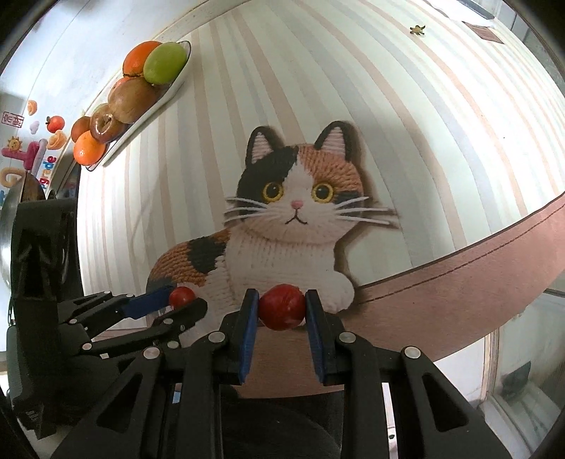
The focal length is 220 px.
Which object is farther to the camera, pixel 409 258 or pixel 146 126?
pixel 146 126

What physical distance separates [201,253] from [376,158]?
16.8 centimetres

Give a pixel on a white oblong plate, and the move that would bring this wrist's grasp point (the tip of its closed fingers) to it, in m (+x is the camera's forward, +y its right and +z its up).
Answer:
[148,113], offset (0.088, -0.179, 0.206)

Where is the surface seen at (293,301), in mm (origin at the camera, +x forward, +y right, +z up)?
(107, 7, -32)

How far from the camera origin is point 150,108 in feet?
0.70

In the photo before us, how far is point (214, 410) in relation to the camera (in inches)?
1.70

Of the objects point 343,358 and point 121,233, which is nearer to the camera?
point 343,358

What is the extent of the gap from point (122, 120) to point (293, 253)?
27.9 cm

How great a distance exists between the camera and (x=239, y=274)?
176mm

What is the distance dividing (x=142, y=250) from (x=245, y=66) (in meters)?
0.24

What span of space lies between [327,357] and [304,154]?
0.15 meters

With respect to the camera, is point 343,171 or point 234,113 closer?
point 343,171

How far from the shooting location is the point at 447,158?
0.13m

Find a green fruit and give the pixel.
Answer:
(165,63)

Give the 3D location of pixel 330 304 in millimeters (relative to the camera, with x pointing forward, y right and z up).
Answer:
(151, 36, -48)

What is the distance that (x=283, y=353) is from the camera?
0.525 feet

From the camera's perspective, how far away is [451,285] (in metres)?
0.12

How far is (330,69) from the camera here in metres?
0.16

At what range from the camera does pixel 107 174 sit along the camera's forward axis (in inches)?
10.52
